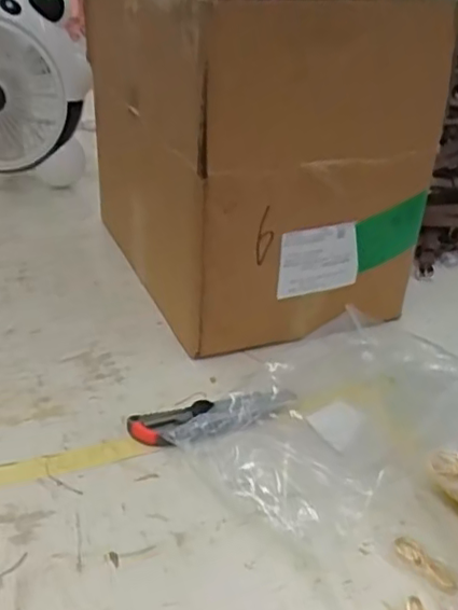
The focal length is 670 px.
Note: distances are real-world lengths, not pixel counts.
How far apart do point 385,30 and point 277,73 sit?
0.377ft

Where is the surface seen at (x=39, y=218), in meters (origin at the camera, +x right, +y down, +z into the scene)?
(-0.272, -0.123, 0.994)

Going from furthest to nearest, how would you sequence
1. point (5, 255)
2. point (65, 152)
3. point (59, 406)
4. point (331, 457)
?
point (65, 152)
point (5, 255)
point (59, 406)
point (331, 457)

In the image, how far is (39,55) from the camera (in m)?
0.975

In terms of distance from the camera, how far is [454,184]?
0.895 meters

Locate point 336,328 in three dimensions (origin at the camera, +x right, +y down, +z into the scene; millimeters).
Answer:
(110, 24, 683)

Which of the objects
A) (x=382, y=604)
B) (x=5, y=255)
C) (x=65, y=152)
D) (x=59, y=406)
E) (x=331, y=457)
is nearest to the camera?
(x=382, y=604)

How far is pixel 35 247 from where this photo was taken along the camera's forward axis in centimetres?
90.0

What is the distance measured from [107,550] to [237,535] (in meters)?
0.094

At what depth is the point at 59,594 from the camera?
42.8 centimetres

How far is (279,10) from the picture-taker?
536 mm

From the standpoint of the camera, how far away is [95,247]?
0.894 meters

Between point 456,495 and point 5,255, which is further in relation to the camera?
point 5,255

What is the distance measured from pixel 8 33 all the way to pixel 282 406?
0.663 m

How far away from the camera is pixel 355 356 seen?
2.185 ft

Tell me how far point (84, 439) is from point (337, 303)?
0.982 ft

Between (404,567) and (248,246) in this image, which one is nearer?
(404,567)

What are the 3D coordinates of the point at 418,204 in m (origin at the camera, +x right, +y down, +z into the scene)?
(0.192, -0.101, 0.685)

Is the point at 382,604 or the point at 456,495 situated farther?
the point at 456,495

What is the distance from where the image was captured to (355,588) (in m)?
0.446

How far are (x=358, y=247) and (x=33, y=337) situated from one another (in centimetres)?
34.0

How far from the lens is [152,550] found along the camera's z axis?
463 mm
